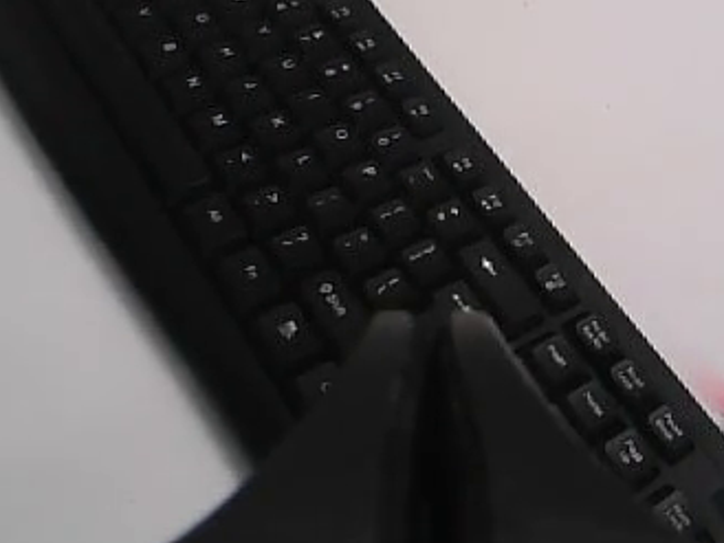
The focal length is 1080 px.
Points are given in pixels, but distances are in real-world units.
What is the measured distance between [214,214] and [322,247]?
0.038 metres

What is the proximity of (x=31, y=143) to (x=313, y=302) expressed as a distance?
0.390 ft

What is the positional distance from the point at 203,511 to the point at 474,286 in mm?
116

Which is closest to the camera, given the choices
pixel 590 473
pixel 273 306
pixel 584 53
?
pixel 590 473

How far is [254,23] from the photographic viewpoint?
0.421 m

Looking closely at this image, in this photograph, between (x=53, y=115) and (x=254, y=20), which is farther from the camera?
(x=254, y=20)

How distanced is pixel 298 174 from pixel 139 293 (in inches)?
2.66

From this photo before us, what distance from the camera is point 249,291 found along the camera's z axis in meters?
0.355

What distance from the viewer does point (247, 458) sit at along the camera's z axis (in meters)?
0.346

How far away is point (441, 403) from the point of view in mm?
99

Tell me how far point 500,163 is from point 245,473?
0.501 ft

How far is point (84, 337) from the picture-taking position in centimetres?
35.4

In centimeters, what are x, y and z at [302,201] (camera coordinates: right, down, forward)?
(-2.1, -2.5, 37.9)

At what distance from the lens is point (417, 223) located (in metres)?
0.384

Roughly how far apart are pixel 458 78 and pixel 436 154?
0.241 feet

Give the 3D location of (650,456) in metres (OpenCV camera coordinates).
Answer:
(0.093, 0.059, 0.355)

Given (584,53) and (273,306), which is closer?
(273,306)

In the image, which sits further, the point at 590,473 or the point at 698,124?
the point at 698,124

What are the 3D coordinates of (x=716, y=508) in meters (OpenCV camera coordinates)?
(0.113, 0.075, 0.354)

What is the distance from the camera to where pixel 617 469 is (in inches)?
13.84

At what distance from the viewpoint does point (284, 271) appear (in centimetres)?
36.2

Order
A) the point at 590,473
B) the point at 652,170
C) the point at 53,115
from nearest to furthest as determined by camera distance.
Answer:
the point at 590,473
the point at 53,115
the point at 652,170

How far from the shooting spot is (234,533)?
0.075 meters
